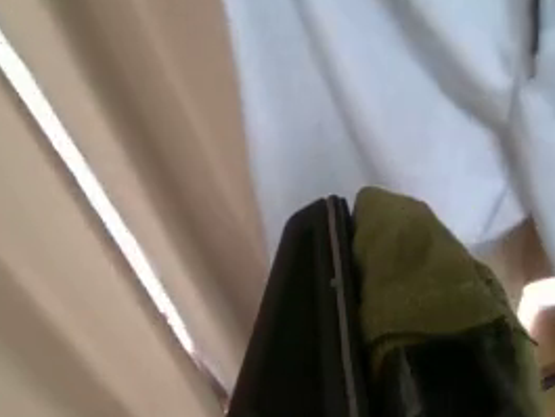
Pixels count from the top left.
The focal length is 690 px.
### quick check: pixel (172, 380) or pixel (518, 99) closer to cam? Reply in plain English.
That's pixel (518, 99).

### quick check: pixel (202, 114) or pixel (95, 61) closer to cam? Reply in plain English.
That's pixel (95, 61).

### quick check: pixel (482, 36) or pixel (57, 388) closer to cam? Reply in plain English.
That's pixel (482, 36).

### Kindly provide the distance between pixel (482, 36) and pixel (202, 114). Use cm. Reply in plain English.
Estimated: 24.7 cm.

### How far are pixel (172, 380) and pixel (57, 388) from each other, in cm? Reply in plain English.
approx 13.5 cm

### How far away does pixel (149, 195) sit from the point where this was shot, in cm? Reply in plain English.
Roughly 57.8 cm from the viewpoint.

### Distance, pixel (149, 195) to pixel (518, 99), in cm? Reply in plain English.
Somewhere around 30.2 cm.

